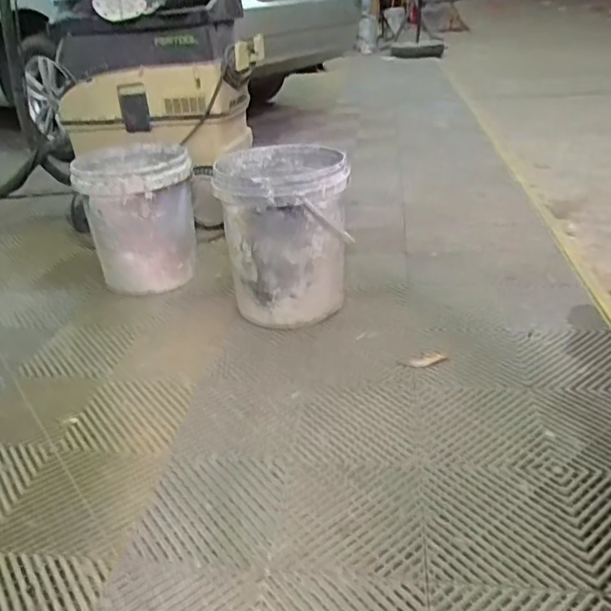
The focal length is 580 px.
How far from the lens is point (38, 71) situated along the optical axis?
7.495ft

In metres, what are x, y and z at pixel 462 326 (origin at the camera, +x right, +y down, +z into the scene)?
(0.336, 0.046, 1.242)

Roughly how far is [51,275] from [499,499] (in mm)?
1340

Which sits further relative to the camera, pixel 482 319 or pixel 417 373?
pixel 482 319

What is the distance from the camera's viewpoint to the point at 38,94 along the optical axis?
7.754 feet

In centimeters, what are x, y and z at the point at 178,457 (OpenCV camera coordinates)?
(-20.4, 24.5, 93.5)

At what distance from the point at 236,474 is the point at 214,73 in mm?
1123

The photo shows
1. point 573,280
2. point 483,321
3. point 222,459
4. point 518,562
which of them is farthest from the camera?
point 573,280

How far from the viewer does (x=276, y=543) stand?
0.788m

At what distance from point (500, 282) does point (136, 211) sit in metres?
0.868

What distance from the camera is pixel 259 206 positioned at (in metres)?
1.125

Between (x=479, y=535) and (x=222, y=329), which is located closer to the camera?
(x=479, y=535)

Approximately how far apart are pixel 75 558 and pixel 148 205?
806 mm

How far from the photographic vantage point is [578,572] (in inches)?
28.33

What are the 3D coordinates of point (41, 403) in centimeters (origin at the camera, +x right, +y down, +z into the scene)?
(-48.1, 17.8, 106.1)

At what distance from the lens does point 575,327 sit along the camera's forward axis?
1197 millimetres

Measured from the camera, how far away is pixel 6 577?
75.1 cm

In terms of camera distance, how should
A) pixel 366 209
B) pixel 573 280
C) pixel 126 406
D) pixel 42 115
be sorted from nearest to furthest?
pixel 126 406 → pixel 573 280 → pixel 366 209 → pixel 42 115

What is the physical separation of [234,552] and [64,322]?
2.608ft

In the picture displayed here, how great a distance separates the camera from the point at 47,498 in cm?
86.9

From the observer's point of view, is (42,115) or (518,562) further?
(42,115)

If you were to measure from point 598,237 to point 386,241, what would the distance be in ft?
1.906

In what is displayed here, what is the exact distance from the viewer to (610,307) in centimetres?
129.6
